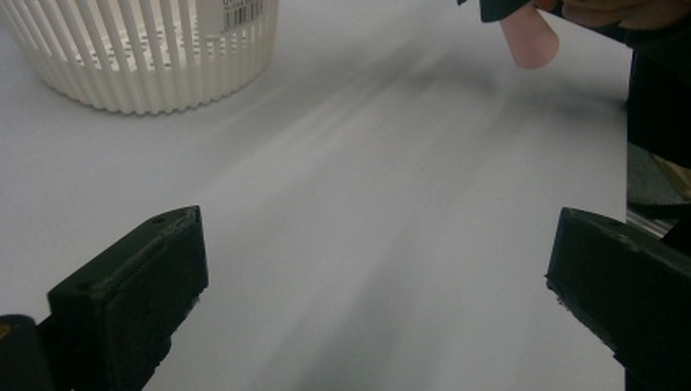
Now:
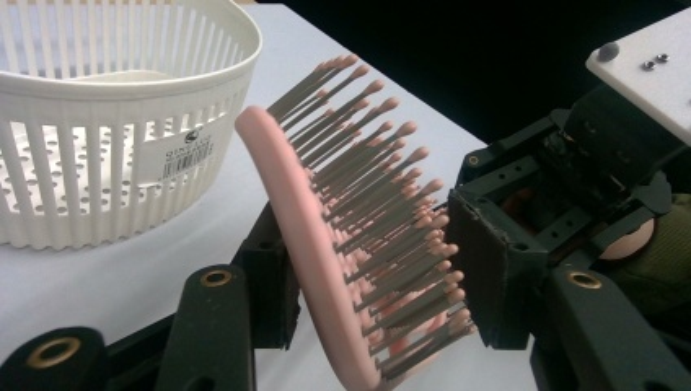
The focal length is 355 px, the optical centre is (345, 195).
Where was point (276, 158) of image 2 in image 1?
moved
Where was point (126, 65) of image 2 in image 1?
out of view
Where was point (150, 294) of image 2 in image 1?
[234, 145]
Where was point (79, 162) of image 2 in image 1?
[152, 26]
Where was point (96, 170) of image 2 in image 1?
[168, 13]
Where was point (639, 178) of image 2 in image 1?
out of view
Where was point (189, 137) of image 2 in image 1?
out of view
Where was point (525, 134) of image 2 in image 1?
moved
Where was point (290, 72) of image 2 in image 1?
out of view
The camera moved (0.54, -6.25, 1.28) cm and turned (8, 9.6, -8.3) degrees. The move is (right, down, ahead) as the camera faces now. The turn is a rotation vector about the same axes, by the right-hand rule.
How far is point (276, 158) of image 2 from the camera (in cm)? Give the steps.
Same point in image 1: it moved, so can't triangulate
Estimated depth ≈ 7.3 cm
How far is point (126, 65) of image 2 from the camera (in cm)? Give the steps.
Same point in image 1: out of view, so can't triangulate
Estimated depth ≈ 23.7 cm
